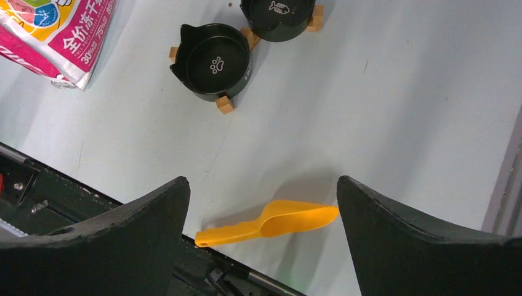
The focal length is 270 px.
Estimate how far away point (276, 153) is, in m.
0.453
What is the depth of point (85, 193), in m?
0.487
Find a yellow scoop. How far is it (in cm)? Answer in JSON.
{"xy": [277, 221], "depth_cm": 39.6}
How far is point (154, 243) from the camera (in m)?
0.102
